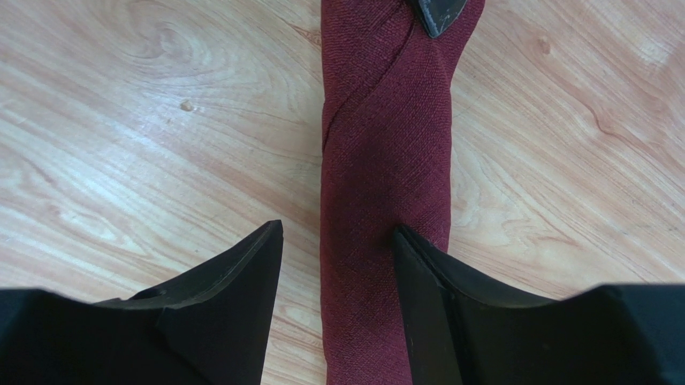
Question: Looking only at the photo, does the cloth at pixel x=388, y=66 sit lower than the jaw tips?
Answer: no

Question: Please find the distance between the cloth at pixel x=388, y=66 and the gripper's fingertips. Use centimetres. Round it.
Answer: 7 cm

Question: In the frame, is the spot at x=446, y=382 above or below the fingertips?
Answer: below

